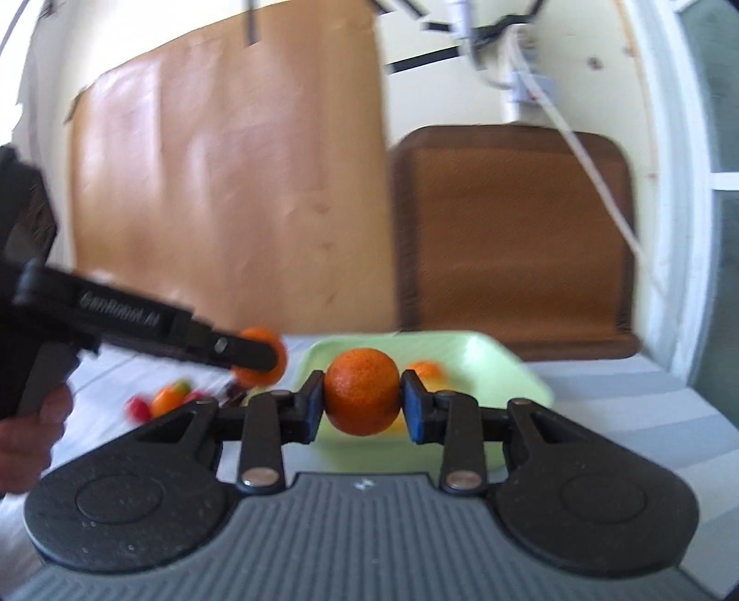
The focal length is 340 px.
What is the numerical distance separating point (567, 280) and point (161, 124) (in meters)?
0.72

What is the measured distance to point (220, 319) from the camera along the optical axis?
55.5 cm

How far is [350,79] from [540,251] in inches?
14.39

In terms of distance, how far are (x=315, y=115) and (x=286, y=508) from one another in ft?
1.67

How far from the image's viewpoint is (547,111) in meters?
0.37

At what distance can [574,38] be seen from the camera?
352mm

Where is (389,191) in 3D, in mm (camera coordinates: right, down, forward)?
(39, -147, 462)

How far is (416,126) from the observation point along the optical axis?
0.44 metres

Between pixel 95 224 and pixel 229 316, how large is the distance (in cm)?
40.8

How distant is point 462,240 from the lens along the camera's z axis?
0.44m

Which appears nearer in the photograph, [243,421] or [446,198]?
[243,421]

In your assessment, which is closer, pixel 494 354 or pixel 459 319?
pixel 494 354

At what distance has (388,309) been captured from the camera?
1.648 ft

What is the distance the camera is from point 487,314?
0.46 m

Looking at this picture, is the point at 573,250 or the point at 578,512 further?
the point at 573,250

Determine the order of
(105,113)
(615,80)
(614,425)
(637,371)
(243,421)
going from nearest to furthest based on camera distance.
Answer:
(243,421)
(614,425)
(637,371)
(615,80)
(105,113)

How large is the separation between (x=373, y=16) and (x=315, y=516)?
588 mm

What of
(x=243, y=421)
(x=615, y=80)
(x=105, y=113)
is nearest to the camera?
(x=243, y=421)

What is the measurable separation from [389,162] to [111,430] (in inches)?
17.65

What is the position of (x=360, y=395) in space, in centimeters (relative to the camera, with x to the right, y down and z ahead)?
(0.0, 3.5, 11.9)

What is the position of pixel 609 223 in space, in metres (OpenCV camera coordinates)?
(0.361, -0.108, 0.400)

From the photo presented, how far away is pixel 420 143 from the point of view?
41.5 centimetres

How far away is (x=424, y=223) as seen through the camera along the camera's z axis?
1.468 ft
